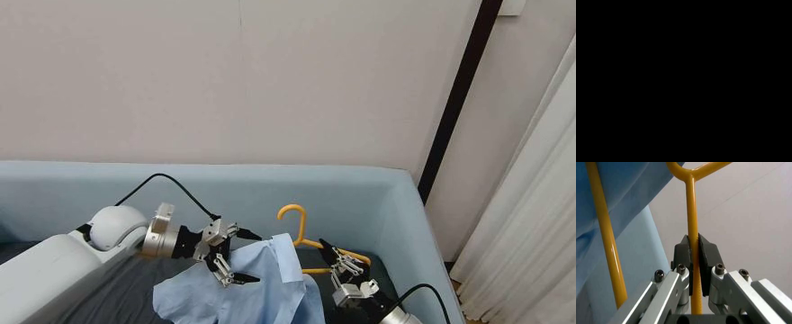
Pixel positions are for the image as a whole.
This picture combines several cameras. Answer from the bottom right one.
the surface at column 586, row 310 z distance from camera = 0.476 m
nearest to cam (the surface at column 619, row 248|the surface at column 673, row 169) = the surface at column 673, row 169
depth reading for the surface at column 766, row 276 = 0.553 m
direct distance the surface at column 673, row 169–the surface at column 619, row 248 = 0.546 m
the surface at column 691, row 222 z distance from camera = 0.130 m
